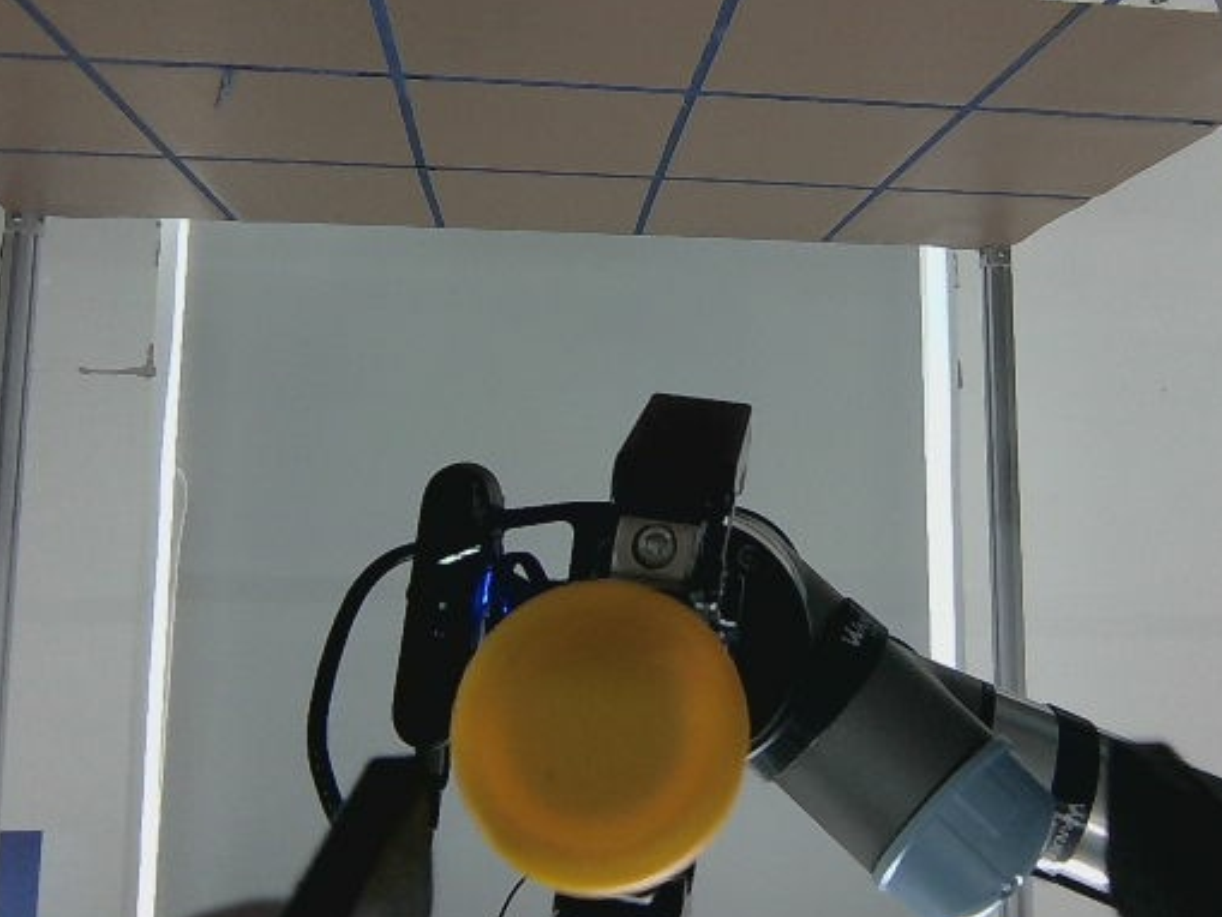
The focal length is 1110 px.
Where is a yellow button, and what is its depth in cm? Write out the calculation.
Location: (603, 721)
Edges: (533, 601), (670, 874)
Span in pixels = sqrt((670 - 533)**2 + (874 - 601)**2) = 305 px
Real span ~ 4.4 cm
Depth = focal length * real span / span in pixels = 1110 * 4.4 / 305 = 16.0 cm
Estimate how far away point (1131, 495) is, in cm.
250.1
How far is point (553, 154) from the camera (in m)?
1.09
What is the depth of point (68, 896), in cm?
221.8
